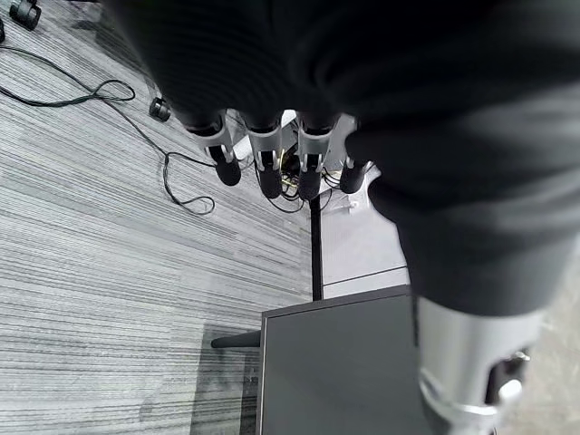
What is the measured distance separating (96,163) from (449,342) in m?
0.719

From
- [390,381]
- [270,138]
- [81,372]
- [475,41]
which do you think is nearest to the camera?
[475,41]

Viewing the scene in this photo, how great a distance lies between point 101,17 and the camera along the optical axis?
2.301ft

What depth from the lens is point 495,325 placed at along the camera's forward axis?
0.079m

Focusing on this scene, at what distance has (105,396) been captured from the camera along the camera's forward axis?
0.491 metres

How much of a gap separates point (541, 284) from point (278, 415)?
1.625ft

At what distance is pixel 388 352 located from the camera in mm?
388

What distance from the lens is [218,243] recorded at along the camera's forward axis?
775 mm

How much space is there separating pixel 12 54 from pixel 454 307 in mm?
845

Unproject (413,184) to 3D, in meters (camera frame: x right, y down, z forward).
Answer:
(0.026, -0.011, 0.062)

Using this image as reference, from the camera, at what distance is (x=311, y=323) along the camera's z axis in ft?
1.575

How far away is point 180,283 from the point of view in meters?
0.657

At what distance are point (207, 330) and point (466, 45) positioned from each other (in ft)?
2.373

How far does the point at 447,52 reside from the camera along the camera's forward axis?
4.2cm

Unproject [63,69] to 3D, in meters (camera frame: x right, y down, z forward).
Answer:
(-0.501, -0.361, 0.605)

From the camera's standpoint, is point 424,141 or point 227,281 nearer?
point 424,141

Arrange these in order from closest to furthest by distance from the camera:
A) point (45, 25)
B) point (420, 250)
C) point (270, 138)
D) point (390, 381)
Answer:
point (420, 250), point (270, 138), point (390, 381), point (45, 25)

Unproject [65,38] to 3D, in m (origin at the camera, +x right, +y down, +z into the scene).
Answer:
(-0.515, -0.443, 0.623)

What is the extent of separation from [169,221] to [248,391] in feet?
1.534

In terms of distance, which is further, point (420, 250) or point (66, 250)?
point (66, 250)

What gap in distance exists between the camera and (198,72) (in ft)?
0.234

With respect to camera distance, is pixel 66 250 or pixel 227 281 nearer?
pixel 66 250

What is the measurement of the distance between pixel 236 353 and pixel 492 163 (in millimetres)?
759
